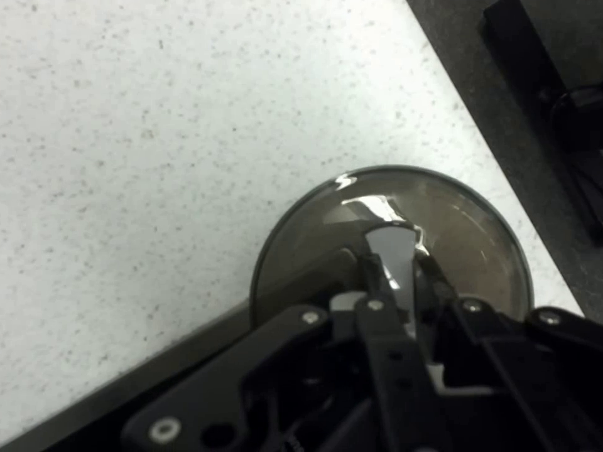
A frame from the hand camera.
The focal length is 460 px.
Estimate depth: the silvery handle at (393, 243).
(A) 11.7 cm (B) 8.2 cm (C) 5.7 cm (D) 16.9 cm
(D) 16.9 cm

Distance of the white speckled worktop at (157, 157) from the lens?
(A) 35.1 cm (B) 18.9 cm
(B) 18.9 cm

When you look at this photo, can you tell me which of the two, the spot at pixel (250, 106) or the spot at pixel (506, 34), is positioned farther away from the camera that took it?
(A) the spot at pixel (506, 34) (B) the spot at pixel (250, 106)
(A) the spot at pixel (506, 34)

please estimate depth for the spot at pixel (514, 198)
(A) 18.2 cm (B) 11.3 cm
(A) 18.2 cm

Distance of the spot at pixel (32, 210) from camera < 10 cm?
(A) No (B) Yes
(A) No

